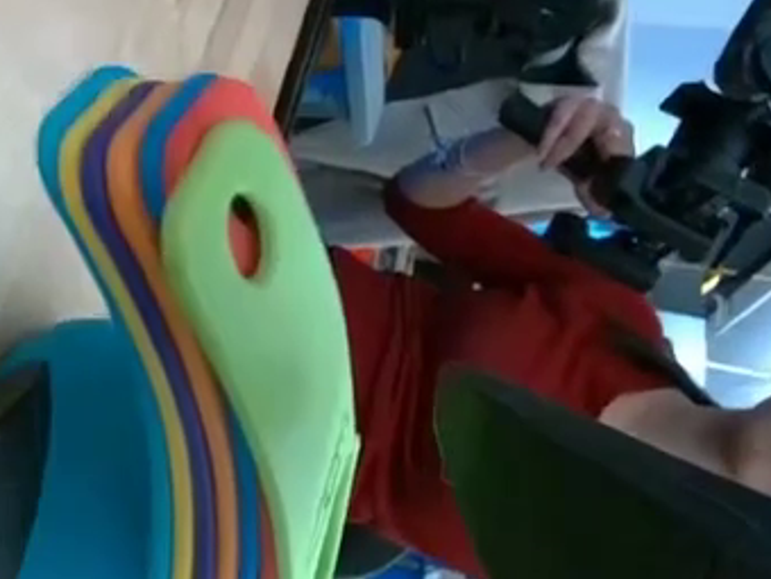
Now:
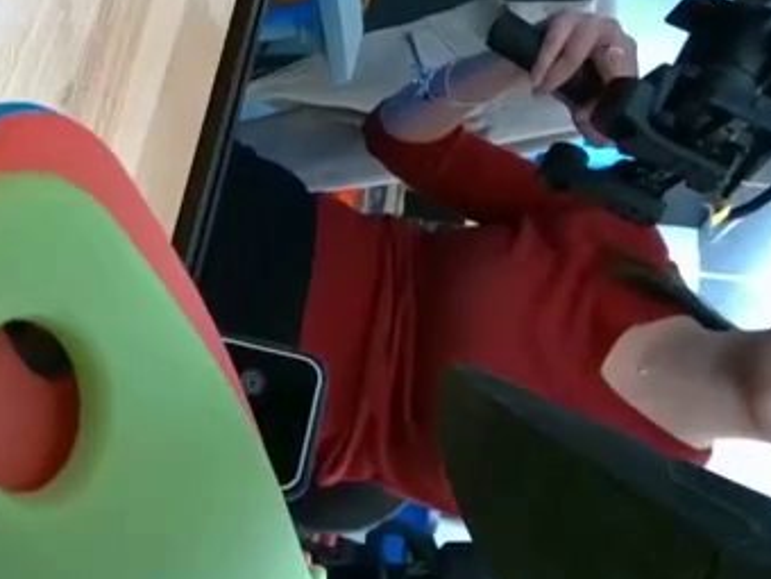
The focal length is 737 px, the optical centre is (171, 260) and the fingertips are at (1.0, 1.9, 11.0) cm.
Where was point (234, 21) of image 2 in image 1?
[285, 79]
